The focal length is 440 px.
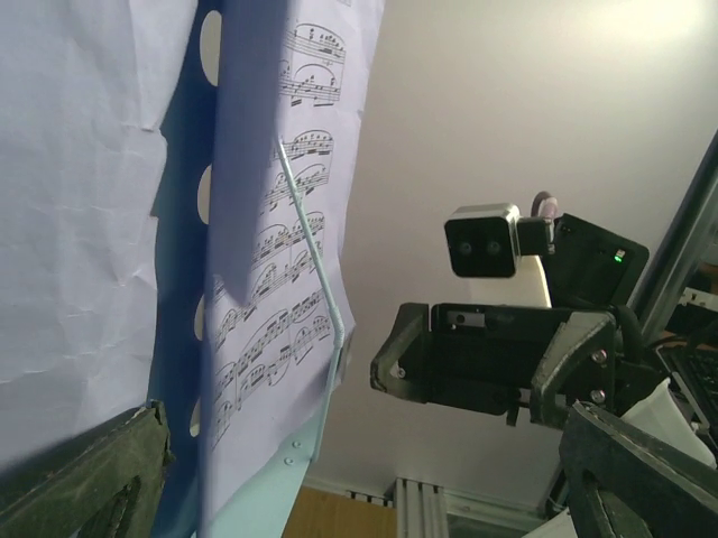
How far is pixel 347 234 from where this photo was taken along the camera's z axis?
673 mm

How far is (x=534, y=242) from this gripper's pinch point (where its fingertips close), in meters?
0.205

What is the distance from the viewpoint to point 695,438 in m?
0.421

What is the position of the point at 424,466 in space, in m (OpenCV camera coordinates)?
(0.125, 0.359, 0.815)

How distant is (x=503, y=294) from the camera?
285 mm

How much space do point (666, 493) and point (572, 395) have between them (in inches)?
7.54

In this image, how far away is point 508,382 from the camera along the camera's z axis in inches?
10.76

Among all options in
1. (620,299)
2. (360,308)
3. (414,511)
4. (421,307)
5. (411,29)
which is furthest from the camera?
(414,511)

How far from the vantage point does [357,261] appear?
27.00 inches

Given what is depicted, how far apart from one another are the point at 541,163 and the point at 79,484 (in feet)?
2.148

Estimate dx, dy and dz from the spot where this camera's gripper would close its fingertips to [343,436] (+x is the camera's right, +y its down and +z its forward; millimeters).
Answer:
(-25, 264, 708)

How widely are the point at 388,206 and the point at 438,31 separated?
240mm

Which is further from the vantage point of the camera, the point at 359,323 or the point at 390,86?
the point at 359,323

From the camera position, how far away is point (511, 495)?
2.689ft

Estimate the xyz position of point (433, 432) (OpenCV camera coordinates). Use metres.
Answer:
(0.137, 0.284, 0.787)

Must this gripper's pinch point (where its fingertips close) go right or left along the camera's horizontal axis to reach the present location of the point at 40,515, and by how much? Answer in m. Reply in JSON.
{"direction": "left", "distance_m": 0.045}

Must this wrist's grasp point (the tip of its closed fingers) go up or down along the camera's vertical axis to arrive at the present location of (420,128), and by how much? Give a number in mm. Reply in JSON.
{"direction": "up", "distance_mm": 237}

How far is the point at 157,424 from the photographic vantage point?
9.2cm

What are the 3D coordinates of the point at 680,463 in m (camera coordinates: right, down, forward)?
(0.048, 0.028, 0.065)

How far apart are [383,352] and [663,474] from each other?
18.9 cm

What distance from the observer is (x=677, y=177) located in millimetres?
609

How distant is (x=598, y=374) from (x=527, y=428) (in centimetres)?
60.3

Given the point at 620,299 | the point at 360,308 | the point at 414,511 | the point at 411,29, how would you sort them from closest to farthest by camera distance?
the point at 620,299, the point at 411,29, the point at 360,308, the point at 414,511

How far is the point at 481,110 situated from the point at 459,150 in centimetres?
6.0

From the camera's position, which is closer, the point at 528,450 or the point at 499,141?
the point at 499,141

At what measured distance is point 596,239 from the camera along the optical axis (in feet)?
1.026
